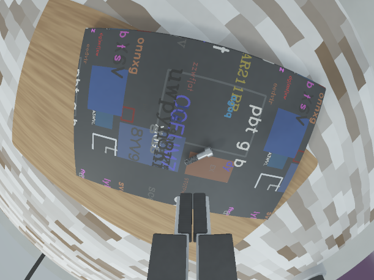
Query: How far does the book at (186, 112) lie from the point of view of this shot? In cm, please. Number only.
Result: 13.0
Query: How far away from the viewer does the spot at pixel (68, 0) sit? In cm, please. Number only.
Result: 10.5
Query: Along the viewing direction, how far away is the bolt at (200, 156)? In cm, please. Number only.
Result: 13.5
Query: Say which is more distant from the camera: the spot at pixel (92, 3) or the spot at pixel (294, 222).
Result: spot at pixel (294, 222)
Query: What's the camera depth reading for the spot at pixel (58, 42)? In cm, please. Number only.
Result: 12.0
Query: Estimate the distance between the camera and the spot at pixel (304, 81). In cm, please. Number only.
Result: 11.4
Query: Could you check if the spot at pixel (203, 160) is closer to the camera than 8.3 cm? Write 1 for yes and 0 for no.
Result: 0
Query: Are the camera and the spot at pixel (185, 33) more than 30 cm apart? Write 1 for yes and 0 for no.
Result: 0
